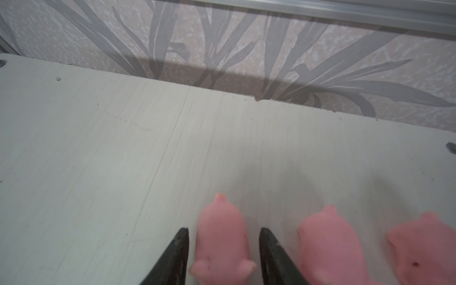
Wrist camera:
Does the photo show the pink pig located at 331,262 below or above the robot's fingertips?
below
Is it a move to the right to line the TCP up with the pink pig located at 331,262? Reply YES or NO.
YES
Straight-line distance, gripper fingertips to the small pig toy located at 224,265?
18 mm
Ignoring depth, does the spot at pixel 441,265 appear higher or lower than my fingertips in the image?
lower
